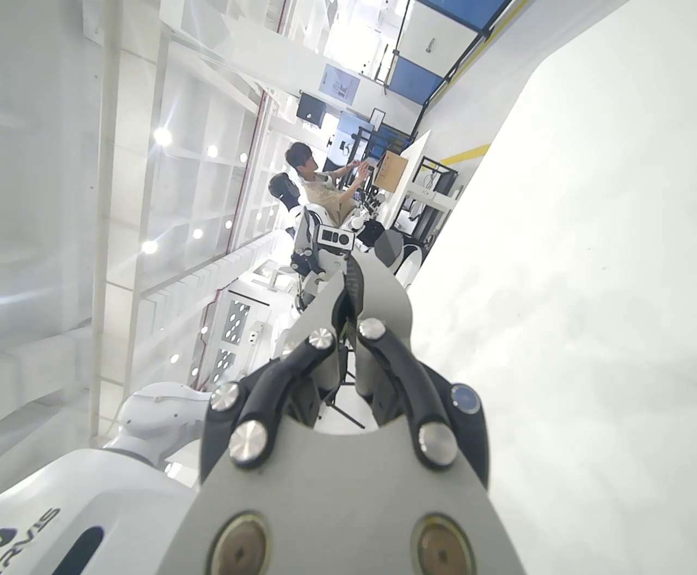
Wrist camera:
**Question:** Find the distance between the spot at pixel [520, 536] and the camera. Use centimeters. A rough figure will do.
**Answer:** 21

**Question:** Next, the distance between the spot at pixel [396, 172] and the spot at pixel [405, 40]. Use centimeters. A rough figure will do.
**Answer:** 309

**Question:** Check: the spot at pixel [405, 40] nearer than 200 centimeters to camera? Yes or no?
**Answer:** no

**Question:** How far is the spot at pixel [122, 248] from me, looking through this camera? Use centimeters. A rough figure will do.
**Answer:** 288

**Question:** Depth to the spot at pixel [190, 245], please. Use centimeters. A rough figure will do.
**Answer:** 424

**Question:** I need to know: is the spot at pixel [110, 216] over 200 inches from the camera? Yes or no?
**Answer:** no

